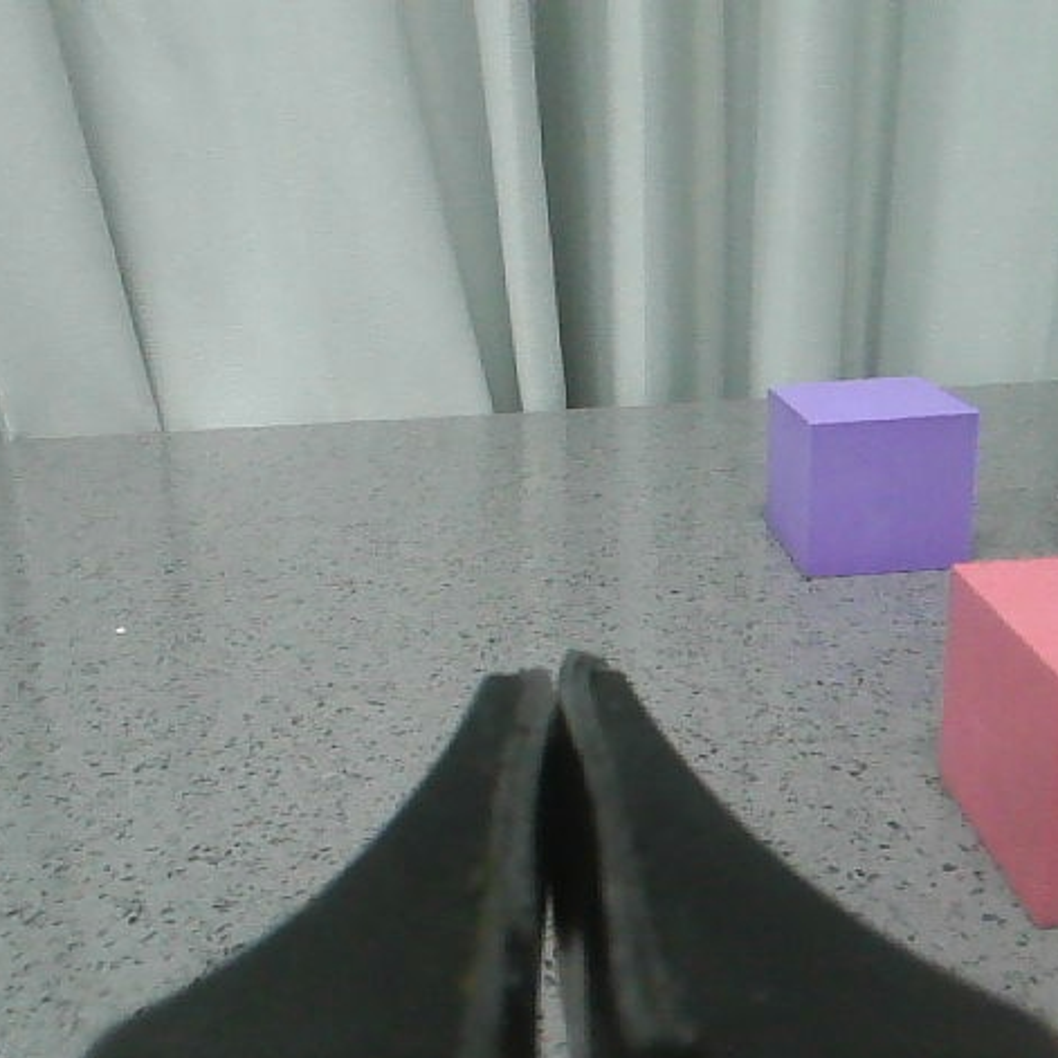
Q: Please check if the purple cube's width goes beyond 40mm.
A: yes
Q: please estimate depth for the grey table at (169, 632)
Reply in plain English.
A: I'd say 396mm.
